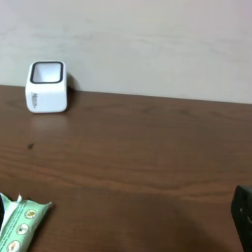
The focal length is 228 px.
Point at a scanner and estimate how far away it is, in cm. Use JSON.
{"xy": [46, 86], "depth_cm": 48.1}
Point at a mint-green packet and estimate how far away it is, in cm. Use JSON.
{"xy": [21, 223], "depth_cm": 24.0}
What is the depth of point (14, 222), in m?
0.24
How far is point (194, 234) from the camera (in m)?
0.26
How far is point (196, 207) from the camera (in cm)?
29.5
